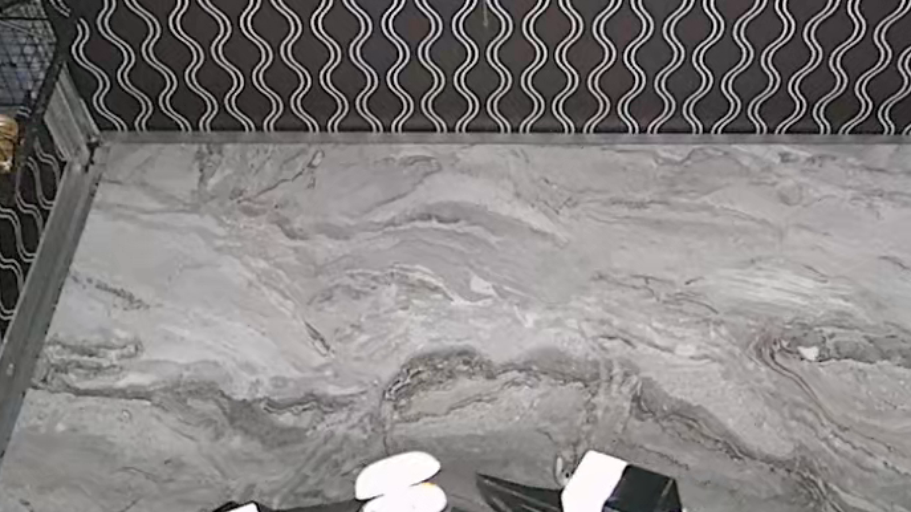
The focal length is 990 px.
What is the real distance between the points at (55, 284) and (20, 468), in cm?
23.4
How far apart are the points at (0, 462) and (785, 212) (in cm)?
88.4
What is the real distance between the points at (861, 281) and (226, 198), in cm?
73.4
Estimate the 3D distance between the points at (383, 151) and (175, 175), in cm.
25.4
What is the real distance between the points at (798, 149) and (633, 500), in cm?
87.3
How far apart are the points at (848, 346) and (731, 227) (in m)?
0.192
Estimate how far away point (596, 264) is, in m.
1.105
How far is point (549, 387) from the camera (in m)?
1.014
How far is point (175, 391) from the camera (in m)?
1.012
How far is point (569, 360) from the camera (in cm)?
103.2
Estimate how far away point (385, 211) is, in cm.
115.4
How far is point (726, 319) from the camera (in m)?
1.065
